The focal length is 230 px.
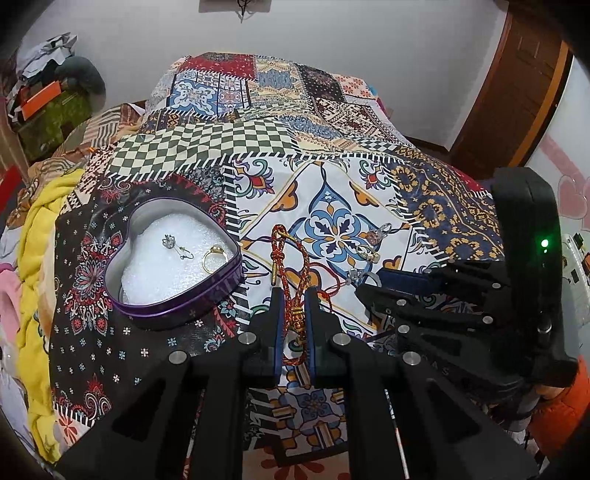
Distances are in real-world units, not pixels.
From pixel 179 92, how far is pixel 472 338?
0.635 meters

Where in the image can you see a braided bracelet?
(291,266)

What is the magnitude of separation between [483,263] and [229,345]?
0.192 metres

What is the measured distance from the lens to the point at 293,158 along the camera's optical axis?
0.243 m

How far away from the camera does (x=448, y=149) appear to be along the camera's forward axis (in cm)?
181.6

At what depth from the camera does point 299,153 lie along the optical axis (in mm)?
256

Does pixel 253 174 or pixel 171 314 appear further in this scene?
pixel 253 174

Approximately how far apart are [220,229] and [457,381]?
17.4cm

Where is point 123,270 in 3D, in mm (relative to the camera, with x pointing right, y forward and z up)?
(-126, 130, -23)

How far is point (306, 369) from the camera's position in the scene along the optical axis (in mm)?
133

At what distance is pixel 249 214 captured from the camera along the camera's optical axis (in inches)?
8.35

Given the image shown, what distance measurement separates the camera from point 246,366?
69mm

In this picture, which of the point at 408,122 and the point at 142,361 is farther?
the point at 408,122

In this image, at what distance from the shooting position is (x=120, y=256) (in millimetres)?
126

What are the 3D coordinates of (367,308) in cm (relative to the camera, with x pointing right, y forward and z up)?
(5.8, 17.2, -5.7)

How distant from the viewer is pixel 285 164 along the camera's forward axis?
0.760 feet

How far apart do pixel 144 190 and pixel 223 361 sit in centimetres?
21.5

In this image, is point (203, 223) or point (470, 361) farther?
point (203, 223)
